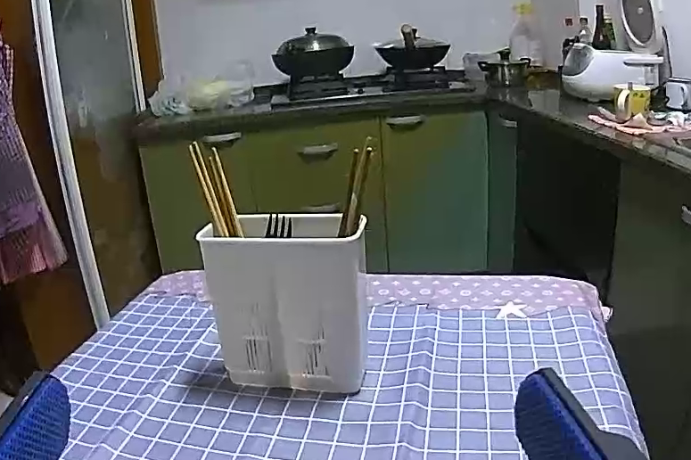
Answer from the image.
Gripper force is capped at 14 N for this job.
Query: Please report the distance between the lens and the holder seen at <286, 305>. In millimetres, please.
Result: 479 mm from the camera.
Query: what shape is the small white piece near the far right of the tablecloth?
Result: star-shaped
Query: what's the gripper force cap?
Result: 14 N
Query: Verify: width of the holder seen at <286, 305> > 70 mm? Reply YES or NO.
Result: YES
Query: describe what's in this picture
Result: A kitchen with a white container of chopsticks and a fork on a checkered tablecloth, green cabinets behind it, and two pans on the stove.
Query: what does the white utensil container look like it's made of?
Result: white plastic
